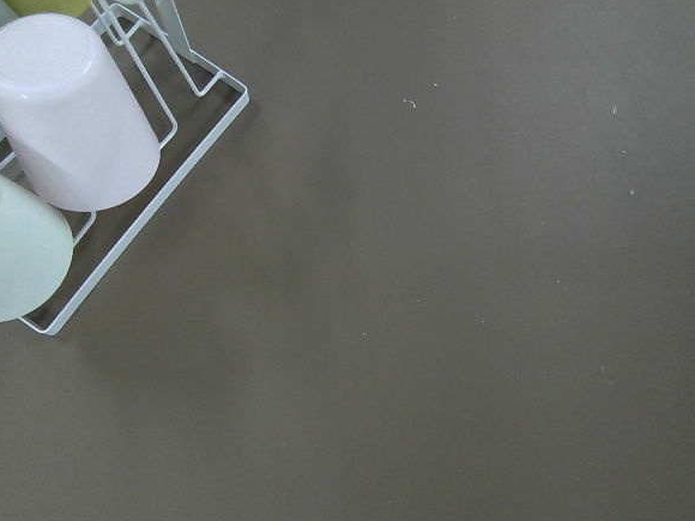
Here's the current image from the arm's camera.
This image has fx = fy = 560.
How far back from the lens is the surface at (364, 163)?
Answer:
426 millimeters
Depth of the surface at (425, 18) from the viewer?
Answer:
462 millimeters
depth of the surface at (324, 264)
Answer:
404 millimeters
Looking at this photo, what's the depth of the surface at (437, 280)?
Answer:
407 millimeters
